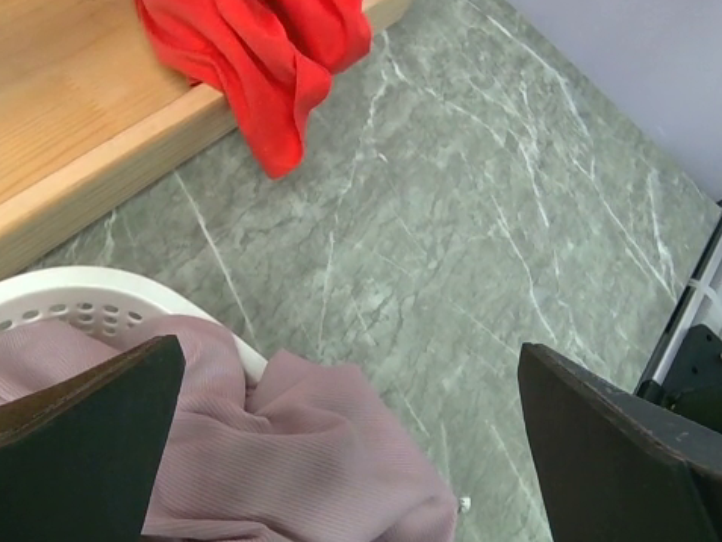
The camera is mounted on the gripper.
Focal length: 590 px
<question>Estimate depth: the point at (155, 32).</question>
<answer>0.397 meters.</answer>
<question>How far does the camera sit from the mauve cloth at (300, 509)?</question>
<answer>0.214 meters.</answer>
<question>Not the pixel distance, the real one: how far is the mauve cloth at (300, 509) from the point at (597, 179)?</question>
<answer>0.454 meters.</answer>
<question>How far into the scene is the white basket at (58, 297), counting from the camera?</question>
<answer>0.278 meters.</answer>
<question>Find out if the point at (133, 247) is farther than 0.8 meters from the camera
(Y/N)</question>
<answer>N.</answer>
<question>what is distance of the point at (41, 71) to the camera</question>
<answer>0.396 meters.</answer>
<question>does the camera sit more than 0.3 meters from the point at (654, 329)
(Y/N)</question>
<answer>Y.</answer>
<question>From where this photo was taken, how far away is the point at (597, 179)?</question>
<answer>0.554 meters.</answer>
